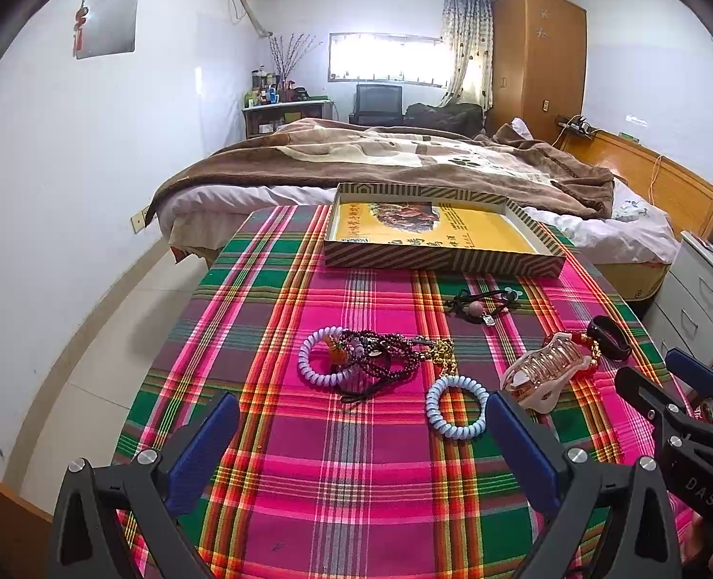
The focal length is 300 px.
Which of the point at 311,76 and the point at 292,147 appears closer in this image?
the point at 292,147

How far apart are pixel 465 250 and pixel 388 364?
0.174 metres

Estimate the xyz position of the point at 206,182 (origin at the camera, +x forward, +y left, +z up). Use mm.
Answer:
(693, 409, 297)

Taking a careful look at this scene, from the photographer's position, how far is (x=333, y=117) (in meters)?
2.451

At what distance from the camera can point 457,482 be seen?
154 millimetres

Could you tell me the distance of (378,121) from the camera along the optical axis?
95.21 inches

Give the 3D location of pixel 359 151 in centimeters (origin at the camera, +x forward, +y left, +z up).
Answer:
(103.5, -0.9, 52.7)

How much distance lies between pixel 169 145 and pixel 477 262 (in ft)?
5.816

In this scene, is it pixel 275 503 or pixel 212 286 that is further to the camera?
pixel 212 286

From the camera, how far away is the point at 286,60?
2141 mm

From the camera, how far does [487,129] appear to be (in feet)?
7.495

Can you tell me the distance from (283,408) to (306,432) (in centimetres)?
2.7

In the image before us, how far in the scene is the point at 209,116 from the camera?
5.397 feet

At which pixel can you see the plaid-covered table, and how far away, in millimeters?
(367,475), 162 millimeters

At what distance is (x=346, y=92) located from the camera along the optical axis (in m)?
2.371

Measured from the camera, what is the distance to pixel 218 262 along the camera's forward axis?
1.195ft

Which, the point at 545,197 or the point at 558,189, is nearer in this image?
the point at 545,197

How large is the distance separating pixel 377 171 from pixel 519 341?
0.733 meters

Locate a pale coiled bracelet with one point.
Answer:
(456, 410)
